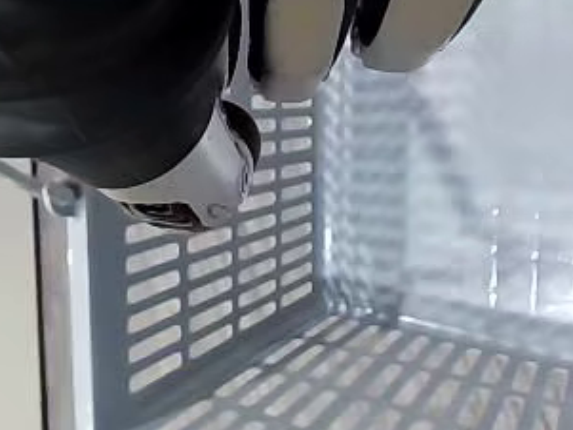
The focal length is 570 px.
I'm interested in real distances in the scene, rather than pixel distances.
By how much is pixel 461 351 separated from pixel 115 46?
1.031 ft

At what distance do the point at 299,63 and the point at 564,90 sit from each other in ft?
0.837

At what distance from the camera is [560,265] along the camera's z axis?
32.5 cm

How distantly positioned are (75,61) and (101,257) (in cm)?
21.9

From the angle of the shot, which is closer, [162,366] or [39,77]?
[39,77]

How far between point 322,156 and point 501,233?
0.372 ft

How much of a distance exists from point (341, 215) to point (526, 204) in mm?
106

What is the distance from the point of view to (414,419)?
288 millimetres

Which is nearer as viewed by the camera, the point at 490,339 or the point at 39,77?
the point at 39,77

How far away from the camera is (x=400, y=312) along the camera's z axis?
14.71 inches

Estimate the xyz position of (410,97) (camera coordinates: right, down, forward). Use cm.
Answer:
(7.1, -7.0, 35.0)

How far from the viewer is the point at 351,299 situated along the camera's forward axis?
0.389 metres

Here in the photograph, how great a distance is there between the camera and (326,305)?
0.389 meters

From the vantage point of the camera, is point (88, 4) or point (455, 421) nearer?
point (88, 4)

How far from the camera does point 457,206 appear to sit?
1.137 ft

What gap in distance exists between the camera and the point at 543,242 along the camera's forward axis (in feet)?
1.075

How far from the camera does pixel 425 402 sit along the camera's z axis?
0.300 metres

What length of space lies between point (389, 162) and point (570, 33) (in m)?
0.113

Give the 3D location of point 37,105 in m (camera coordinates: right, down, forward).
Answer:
(-0.028, -0.012, 0.060)

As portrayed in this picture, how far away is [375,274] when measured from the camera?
1.240ft

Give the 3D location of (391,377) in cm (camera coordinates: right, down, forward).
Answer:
(5.2, 8.3, 31.8)
